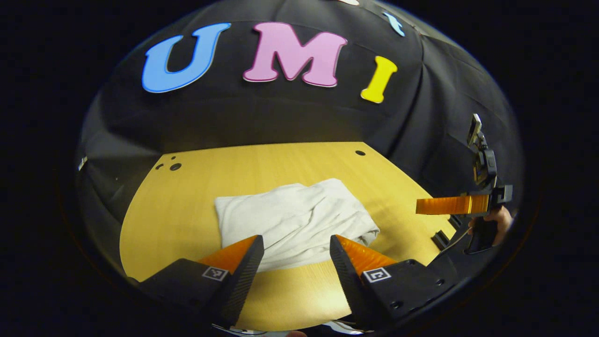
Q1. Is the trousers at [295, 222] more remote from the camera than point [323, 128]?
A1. No.

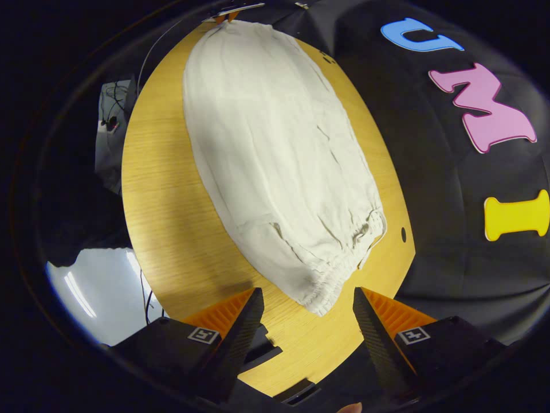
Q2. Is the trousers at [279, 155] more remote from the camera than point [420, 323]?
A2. Yes.

